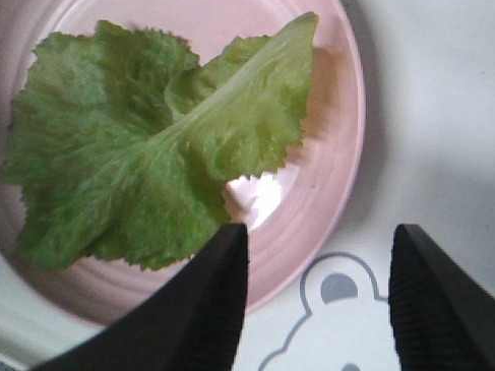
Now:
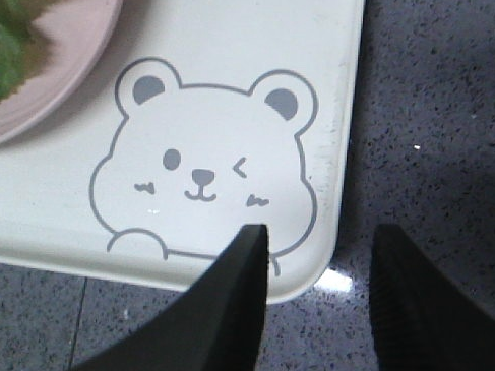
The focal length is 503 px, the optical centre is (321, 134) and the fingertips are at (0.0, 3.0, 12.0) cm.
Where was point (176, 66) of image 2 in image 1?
[375, 272]
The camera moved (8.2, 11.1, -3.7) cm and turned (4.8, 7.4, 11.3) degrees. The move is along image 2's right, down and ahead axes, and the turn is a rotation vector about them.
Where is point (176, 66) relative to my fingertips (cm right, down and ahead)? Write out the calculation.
Same point in image 1: (375, 272)
Lens distortion: small
Without the rotation = (375, 272) rotated by (-4.8, -7.4, -11.3) degrees = (341, 310)
Shift in y = 310 - 66 = 244 px
Pixels from centre = 310 - 134 = 176 px
Depth = (focal length × move down - pixels from centre × move ahead) / shift = (503 × 11.1 - 176 × (-3.7)) / 244 = (5583.3 - (-651.2)) / 244 = 6234.5 / 244 = 25.6 cm
Right of the camera = (x - centre x) × depth / focal length = (176 - 321) × 25.6 / 503 = -7.4 cm
Down from the camera = (y - centre y) × depth / focal length = (66 - 134) × 25.6 / 503 = -3.5 cm
From the fingertips = (right, down, depth) - fingertips = (-7.4, -3.5, 25.6) - (0.0, 3.0, 12.0) = (-7.4, -6.5, 13.6) cm
Between the fingers? no
